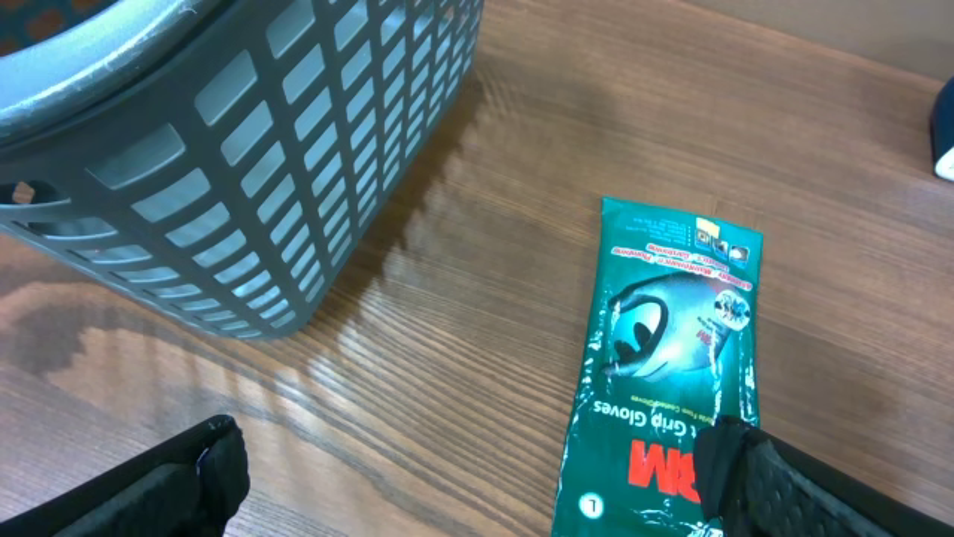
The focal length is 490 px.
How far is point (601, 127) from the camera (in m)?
0.48
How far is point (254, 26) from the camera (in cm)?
15.8
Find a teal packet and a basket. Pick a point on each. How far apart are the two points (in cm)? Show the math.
Teal packet: at (667, 372), depth ≈ 35.4 cm
Basket: at (219, 129), depth ≈ 16.5 cm
Difference across the image ≈ 25.8 cm
Depth difference = 35.4 - 16.5 = 18.9 cm
Total distance = √(difference across the image² + depth difference²) = √(25.8² + 18.9²) = 32.0 cm
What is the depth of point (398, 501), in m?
0.32
